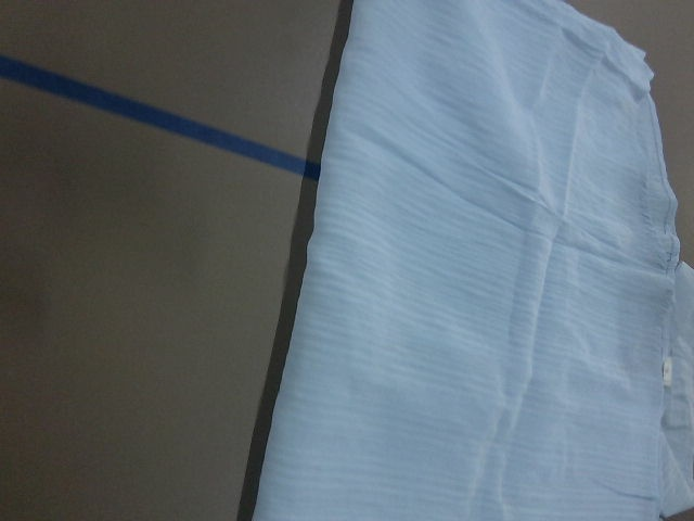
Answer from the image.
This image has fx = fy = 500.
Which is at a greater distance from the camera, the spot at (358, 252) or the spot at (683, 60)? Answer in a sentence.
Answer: The spot at (683, 60) is farther.
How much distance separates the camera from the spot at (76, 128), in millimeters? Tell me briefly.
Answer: 214 millimeters.
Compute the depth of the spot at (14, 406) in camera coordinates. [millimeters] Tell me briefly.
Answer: About 202 millimeters.
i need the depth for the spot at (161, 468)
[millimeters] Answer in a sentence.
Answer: It's about 224 millimeters away.
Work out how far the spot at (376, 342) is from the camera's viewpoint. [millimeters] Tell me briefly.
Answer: Maybe 267 millimeters.
